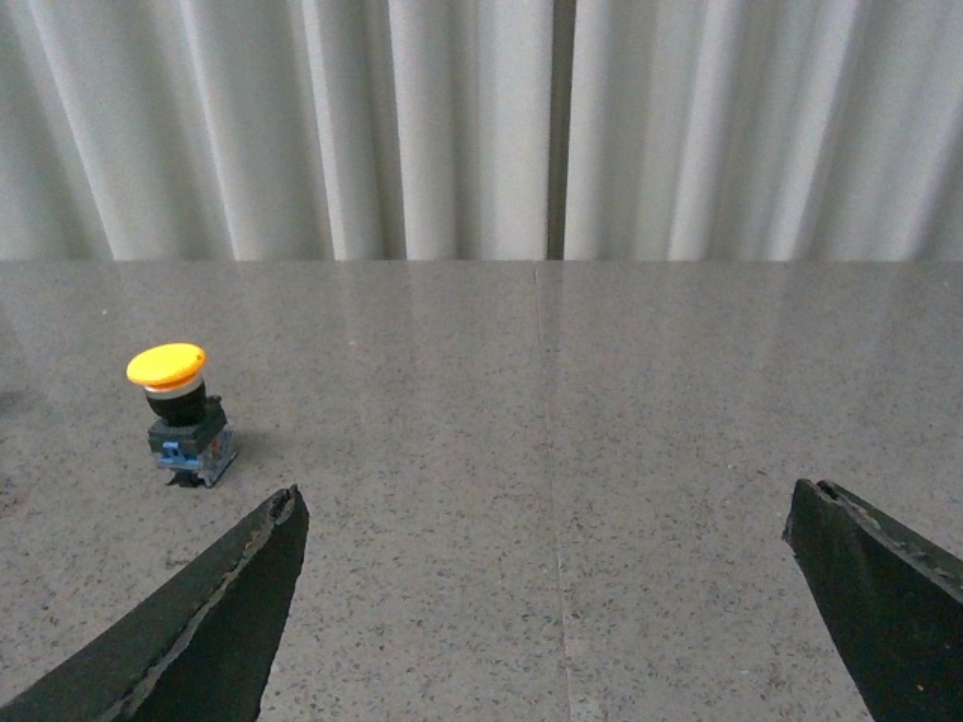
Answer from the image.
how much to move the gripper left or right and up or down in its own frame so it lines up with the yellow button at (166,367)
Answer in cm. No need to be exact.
left 18, down 9
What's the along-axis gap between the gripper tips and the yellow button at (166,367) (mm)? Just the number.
200
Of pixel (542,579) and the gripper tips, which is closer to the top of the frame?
the gripper tips
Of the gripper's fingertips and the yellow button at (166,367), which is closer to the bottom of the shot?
the gripper's fingertips
